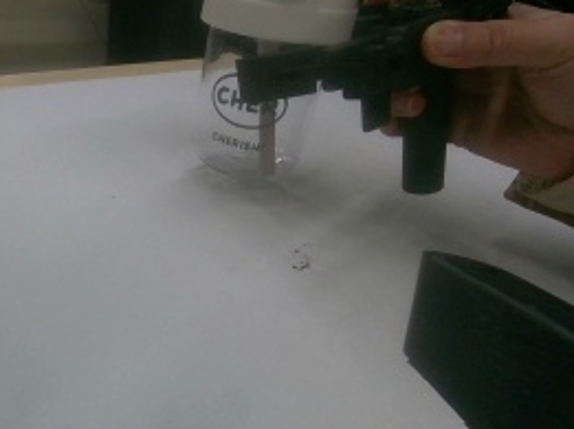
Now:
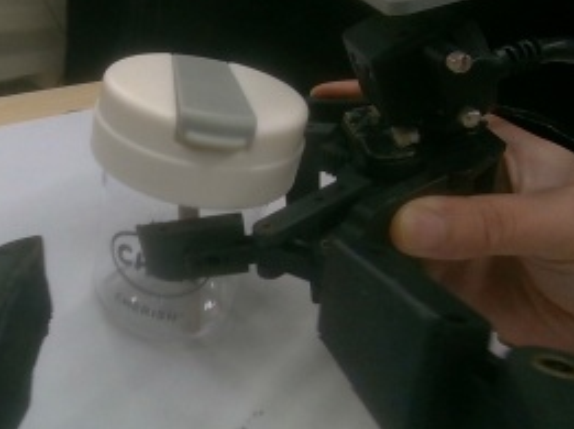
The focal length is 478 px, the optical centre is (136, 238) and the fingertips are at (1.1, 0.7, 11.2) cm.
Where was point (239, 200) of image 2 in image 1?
[312, 35]
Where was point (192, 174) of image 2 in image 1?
[278, 13]
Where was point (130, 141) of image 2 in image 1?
out of view
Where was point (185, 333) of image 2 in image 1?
[262, 174]
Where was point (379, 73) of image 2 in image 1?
out of view
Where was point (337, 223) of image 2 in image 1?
[382, 40]
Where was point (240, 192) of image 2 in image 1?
[313, 29]
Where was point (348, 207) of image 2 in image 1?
[389, 29]
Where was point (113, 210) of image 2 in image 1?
[215, 63]
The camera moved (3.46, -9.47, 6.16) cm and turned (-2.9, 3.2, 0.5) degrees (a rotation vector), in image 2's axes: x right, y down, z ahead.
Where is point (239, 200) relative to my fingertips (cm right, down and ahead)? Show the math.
Same point in image 1: (312, 35)
Lens distortion: small
Corrected for the turn = (312, 35) rotated by (2.9, -3.2, -0.5) degrees = (284, 9)
Parallax in y = 9 - 200 = -191 px
Pixels from centre = 9 - 238 = -229 px
Depth = (focal length * move down - pixels from centre * move ahead) / parallax = (478 * (-9.47) - (-229) * 6.16) / (-191) = (-4526.66 - (-1410.64)) / (-191) = -3116.02 / (-191) = 16.3 cm
Right of the camera = (x - centre x) * depth / focal length = (239 - 136) * 16.3 / 478 = 3.5 cm
Down from the camera = (y - centre y) * depth / focal length = (200 - 238) * 16.3 / 478 = -1.3 cm
Offset = (right, down, depth) - fingertips = (3.5, -1.3, 16.3) - (1.1, 0.7, 11.2) = (2.4, -2.0, 5.1) cm
Between the fingers? no
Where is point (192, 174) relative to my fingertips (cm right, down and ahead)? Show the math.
Same point in image 1: (278, 13)
Lens distortion: small
Corrected for the turn = (278, 13) rotated by (2.9, -3.2, -0.5) degrees = (251, -15)
Parallax in y = -15 - 174 = -189 px
Pixels from centre = -15 - 238 = -253 px
Depth = (focal length * move down - pixels from centre * move ahead) / parallax = (478 * (-9.47) - (-253) * 6.16) / (-189) = (-4526.66 - (-1558.48)) / (-189) = -2968.18 / (-189) = 15.7 cm
Right of the camera = (x - centre x) * depth / focal length = (192 - 136) * 15.7 / 478 = 1.8 cm
Down from the camera = (y - centre y) * depth / focal length = (174 - 238) * 15.7 / 478 = -2.1 cm
Offset = (right, down, depth) - fingertips = (1.8, -2.1, 15.7) - (1.1, 0.7, 11.2) = (0.7, -2.8, 4.5) cm
Between the fingers? no
